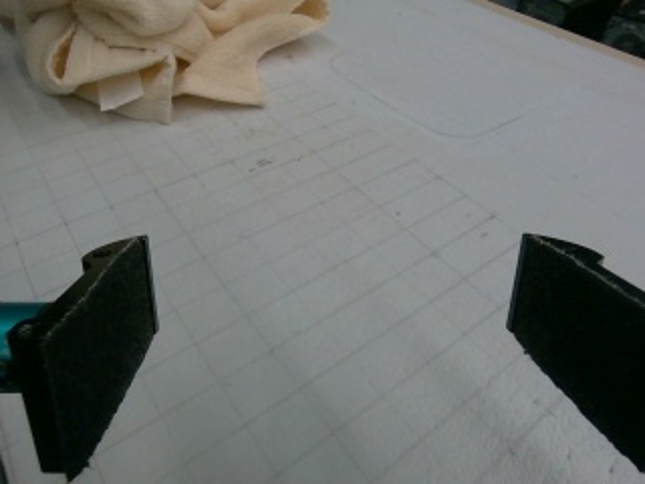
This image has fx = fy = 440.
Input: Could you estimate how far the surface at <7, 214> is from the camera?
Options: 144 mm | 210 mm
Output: 210 mm
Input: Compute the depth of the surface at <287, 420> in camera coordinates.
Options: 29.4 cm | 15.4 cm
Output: 15.4 cm
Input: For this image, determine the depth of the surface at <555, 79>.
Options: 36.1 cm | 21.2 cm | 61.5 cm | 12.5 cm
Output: 36.1 cm
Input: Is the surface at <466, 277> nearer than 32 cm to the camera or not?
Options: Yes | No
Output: Yes
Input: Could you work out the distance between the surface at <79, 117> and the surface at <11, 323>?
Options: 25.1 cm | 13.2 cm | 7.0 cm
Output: 25.1 cm
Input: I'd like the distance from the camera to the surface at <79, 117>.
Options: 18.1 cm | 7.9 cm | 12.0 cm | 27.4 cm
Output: 27.4 cm
